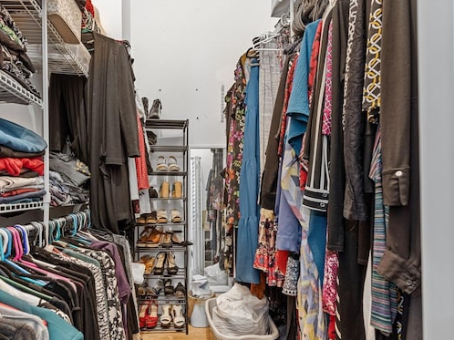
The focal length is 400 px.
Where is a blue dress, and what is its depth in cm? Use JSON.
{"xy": [249, 185], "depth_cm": 263.1}
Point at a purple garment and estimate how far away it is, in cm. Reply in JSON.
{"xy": [118, 269], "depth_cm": 188.3}
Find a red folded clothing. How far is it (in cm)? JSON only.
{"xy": [7, 165], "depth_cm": 139.9}
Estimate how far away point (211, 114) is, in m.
3.925
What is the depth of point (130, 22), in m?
3.884
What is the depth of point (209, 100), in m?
3.918
